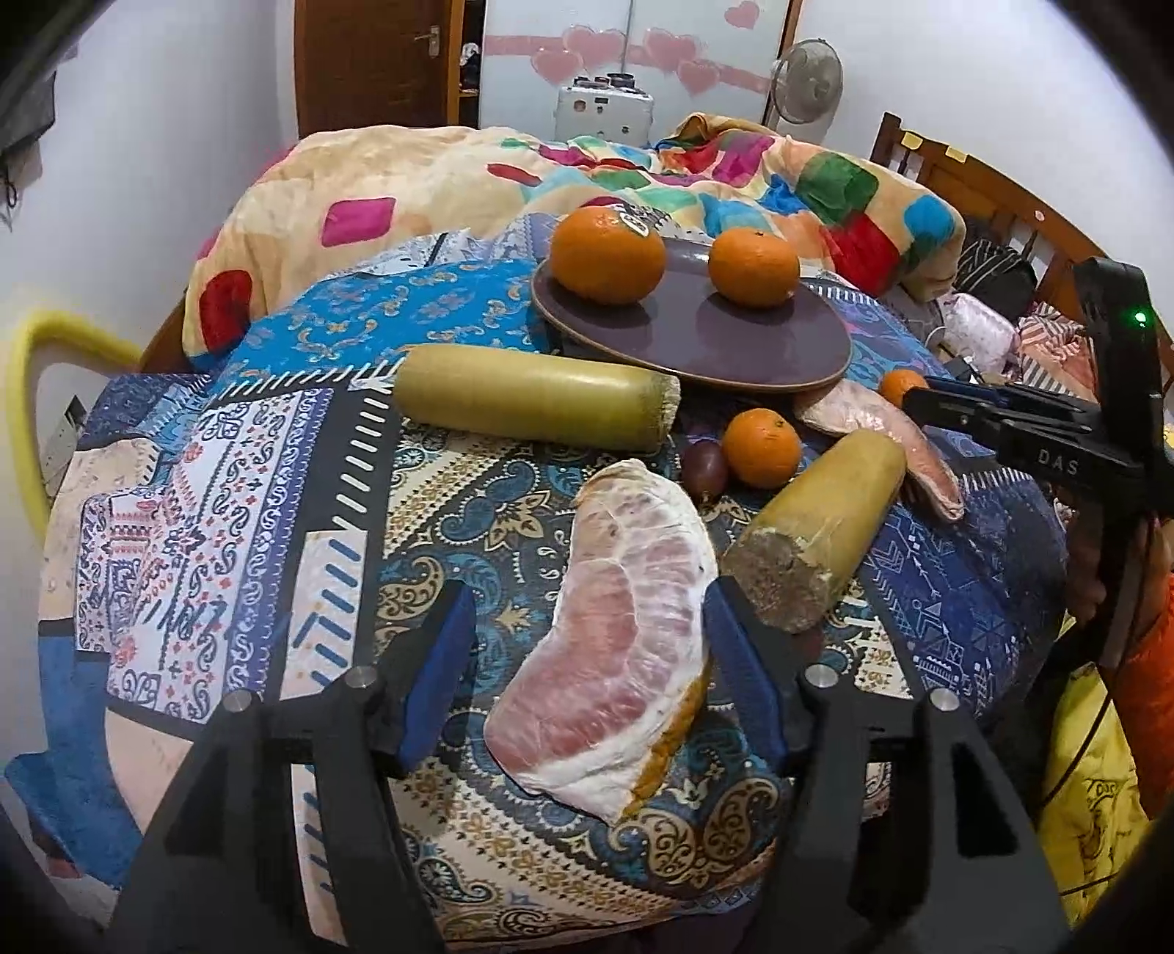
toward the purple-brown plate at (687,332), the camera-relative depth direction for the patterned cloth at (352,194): closer
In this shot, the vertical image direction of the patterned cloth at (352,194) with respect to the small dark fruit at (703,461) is up.
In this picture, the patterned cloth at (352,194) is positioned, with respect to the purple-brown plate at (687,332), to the left.
